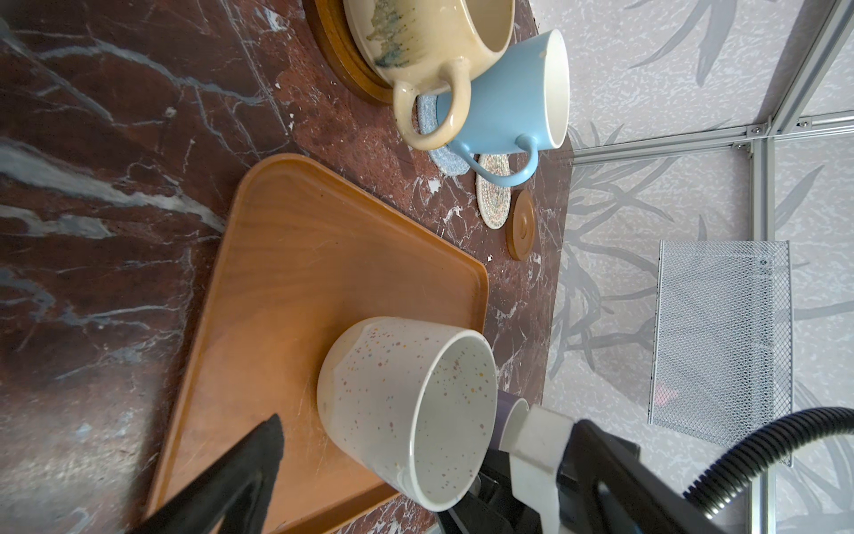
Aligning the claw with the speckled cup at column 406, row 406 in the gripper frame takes 1cm to the left and 3cm down.
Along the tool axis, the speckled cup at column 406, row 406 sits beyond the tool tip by 4cm.
